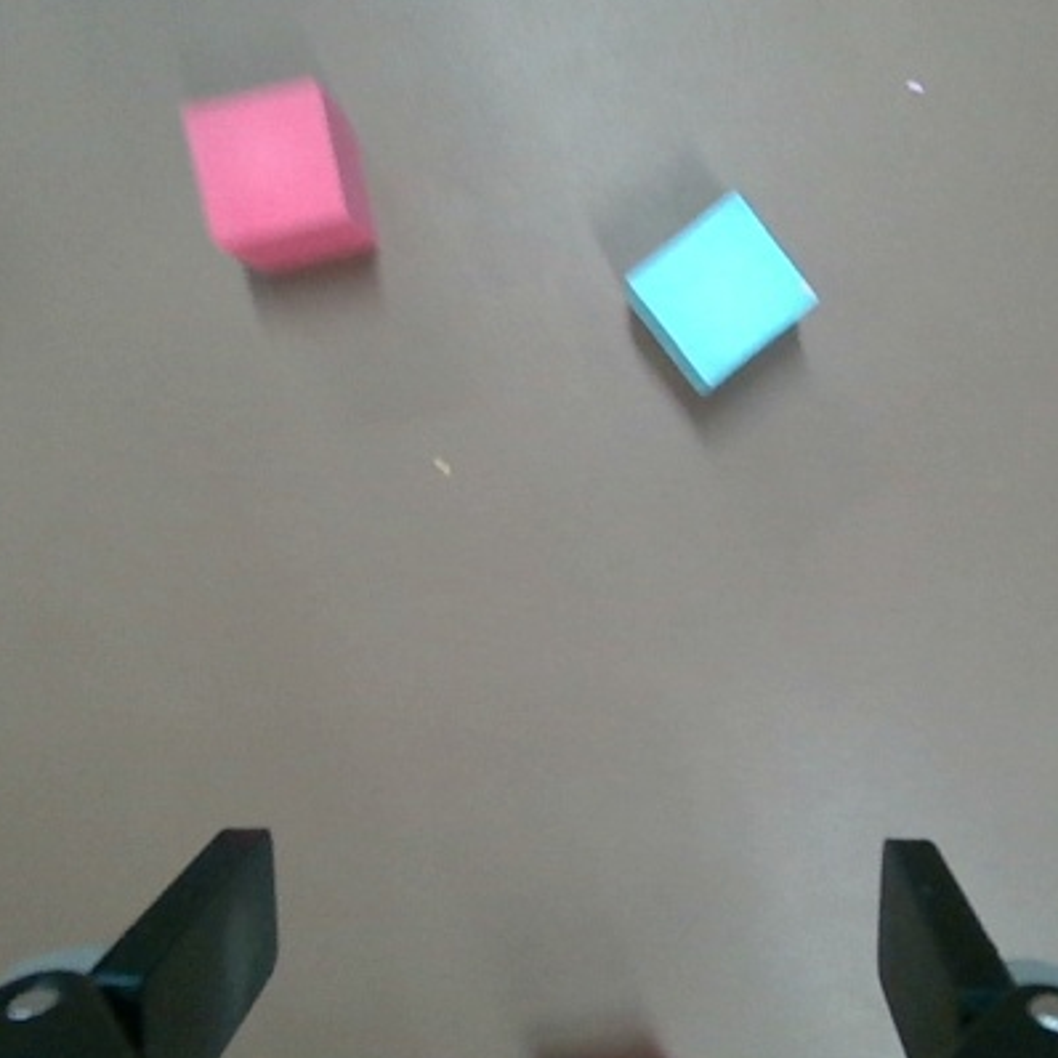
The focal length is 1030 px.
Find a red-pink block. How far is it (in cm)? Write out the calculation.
Pixel: (277, 166)
Edge pixels: (260, 89), (299, 266)
Apparent size = √((299 - 260)² + (266 - 89)²) = 181 px
True size ≈ 7.8 cm
Distance = focal length × true size / apparent size = 1030 × 7.8 / 181 = 44.4 cm
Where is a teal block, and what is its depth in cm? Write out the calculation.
Pixel: (721, 291)
Edge pixels: (659, 340), (778, 246)
Apparent size = √((778 - 659)² + (340 - 246)²) = 152 px
True size ≈ 6.5 cm
Distance = focal length × true size / apparent size = 1030 × 6.5 / 152 = 44.0 cm
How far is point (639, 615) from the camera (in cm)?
50.8
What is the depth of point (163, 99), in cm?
49.2
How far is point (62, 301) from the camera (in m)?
0.495
